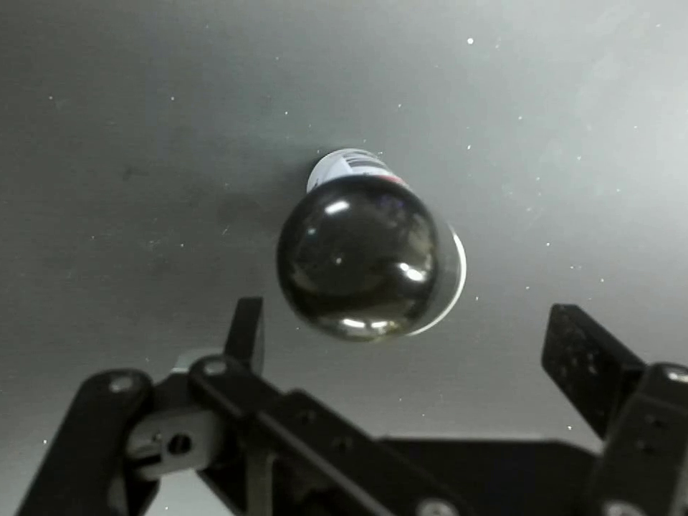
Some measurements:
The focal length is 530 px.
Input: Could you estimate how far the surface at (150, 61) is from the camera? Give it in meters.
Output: 0.289 meters
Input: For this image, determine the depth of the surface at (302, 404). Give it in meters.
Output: 0.093 meters
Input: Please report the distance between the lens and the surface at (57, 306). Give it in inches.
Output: 13.1 inches
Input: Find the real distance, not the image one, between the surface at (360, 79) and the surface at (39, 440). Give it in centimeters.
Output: 33.6 centimeters
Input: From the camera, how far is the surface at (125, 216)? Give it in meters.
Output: 0.317 meters
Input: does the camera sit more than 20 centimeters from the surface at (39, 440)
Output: Yes
